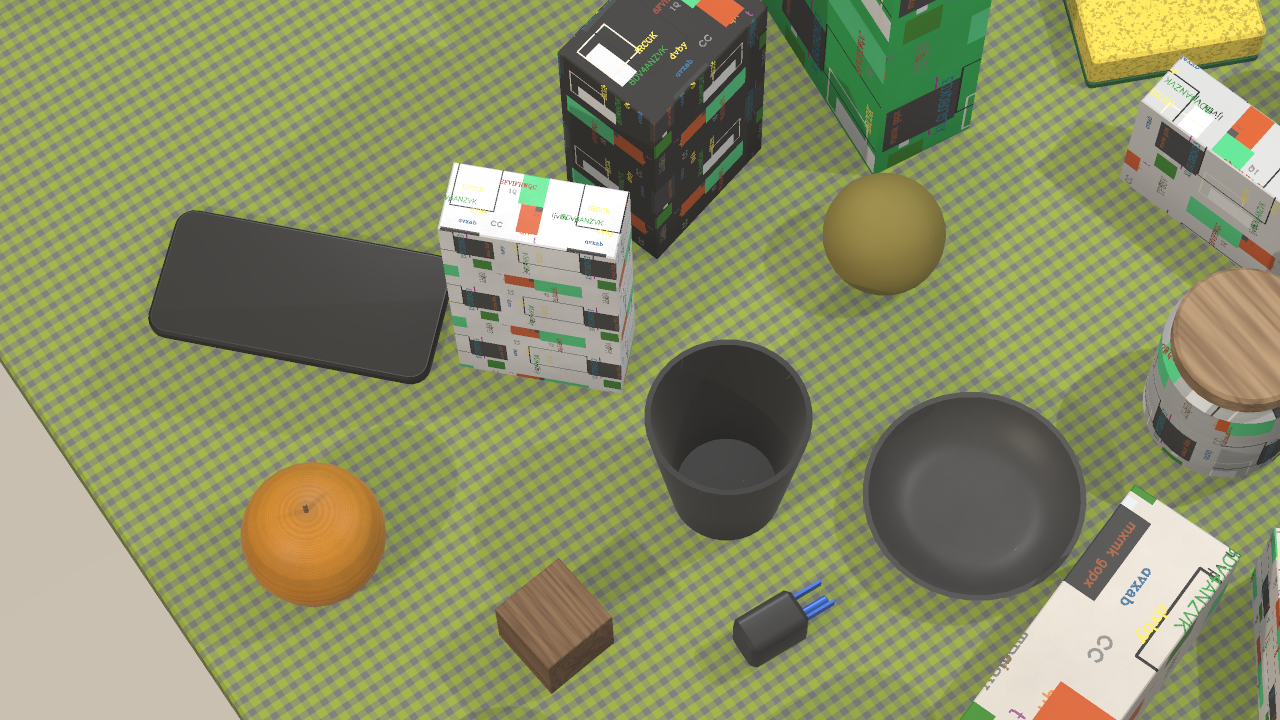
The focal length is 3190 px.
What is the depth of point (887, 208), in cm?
169.9
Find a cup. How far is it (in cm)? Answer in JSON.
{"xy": [727, 434], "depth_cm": 171.1}
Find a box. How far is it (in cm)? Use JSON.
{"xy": [664, 105], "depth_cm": 161.8}
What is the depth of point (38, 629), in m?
2.404
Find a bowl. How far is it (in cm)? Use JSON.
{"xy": [974, 496], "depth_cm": 170.1}
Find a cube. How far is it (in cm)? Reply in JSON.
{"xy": [555, 625], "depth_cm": 163.4}
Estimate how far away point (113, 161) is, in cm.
179.1
